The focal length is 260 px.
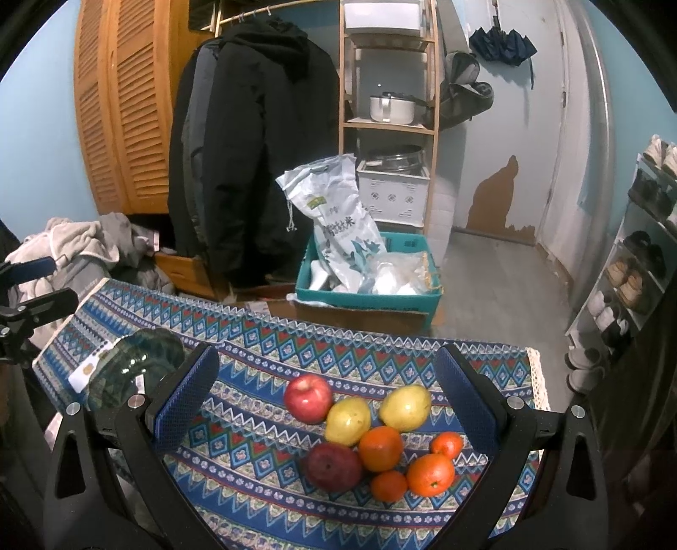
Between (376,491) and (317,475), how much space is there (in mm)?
78

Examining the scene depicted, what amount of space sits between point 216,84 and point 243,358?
66.3 centimetres

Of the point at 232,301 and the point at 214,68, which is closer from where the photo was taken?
the point at 214,68

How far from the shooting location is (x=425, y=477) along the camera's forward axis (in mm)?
228

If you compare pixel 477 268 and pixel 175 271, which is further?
pixel 477 268

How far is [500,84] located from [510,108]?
0.16m

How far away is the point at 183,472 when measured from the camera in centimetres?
24.3

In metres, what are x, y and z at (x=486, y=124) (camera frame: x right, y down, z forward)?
(0.916, -0.861, 1.118)

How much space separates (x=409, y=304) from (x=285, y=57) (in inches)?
30.39

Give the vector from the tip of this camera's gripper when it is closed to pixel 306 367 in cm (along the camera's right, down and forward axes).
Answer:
(-3.7, 12.4, 29.6)

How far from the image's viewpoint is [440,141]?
2.885 ft

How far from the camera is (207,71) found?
507 mm

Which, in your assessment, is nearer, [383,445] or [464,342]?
[383,445]

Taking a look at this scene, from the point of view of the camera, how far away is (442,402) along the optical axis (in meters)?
0.36

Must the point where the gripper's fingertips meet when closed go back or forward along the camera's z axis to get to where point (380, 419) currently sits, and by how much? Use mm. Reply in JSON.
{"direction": "forward", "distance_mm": 199}

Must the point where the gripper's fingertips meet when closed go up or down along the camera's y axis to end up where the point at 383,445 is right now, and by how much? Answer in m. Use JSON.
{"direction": "down", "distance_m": 0.178}

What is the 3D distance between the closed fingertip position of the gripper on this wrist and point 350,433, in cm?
24.0

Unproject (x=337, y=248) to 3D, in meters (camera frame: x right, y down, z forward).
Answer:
(0.024, -0.063, 0.659)

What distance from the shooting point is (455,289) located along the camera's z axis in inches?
44.15

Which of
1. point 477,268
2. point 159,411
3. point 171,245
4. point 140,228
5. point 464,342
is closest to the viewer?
point 159,411

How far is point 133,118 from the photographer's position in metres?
0.62

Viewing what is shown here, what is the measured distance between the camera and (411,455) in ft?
0.97

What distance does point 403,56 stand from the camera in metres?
0.71

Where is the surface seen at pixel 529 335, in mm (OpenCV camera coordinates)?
(872, 265, 853)

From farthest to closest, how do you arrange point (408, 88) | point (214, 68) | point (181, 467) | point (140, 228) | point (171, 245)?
point (171, 245)
point (140, 228)
point (408, 88)
point (214, 68)
point (181, 467)

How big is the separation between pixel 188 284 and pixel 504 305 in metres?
1.44

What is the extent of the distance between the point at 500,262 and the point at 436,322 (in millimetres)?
693
